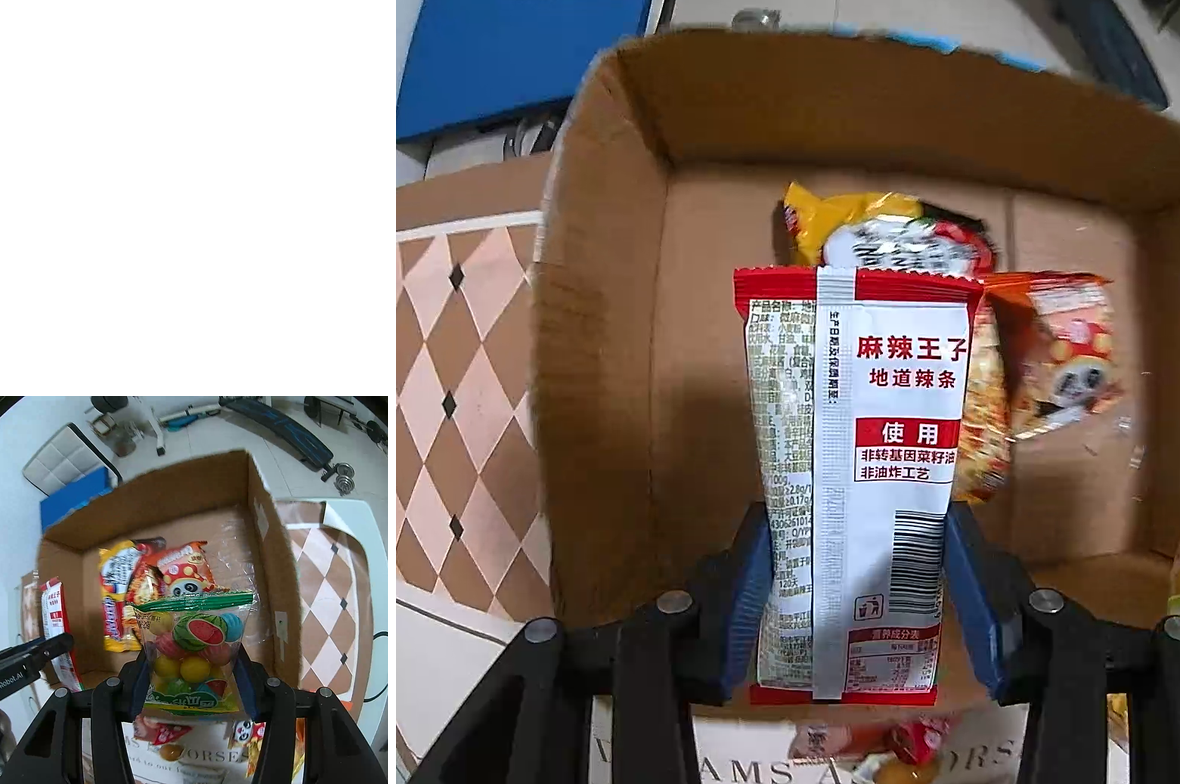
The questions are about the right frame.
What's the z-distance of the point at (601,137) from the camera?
about 147 mm
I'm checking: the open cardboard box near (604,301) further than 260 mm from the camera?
nope
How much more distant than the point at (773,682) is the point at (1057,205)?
about 115 mm
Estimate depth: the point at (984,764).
about 239 mm
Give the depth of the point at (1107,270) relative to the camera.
about 230 mm
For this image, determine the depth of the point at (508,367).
about 237 mm
